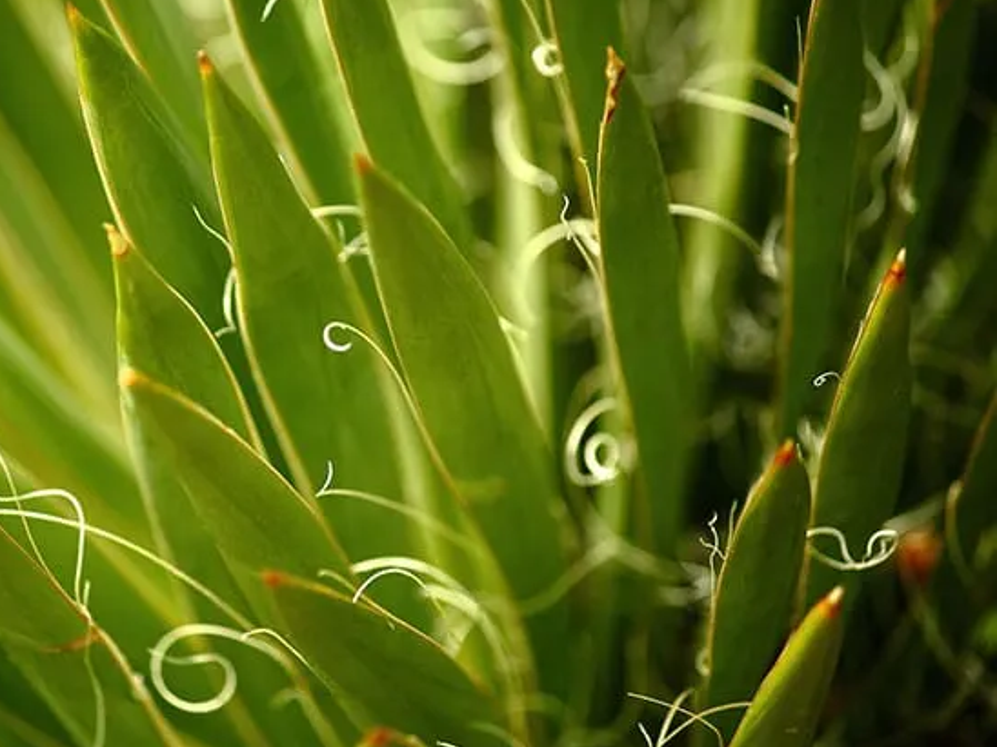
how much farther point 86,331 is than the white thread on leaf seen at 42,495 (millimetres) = 102
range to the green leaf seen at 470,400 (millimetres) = 431
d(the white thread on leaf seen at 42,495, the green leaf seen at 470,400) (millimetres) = 87
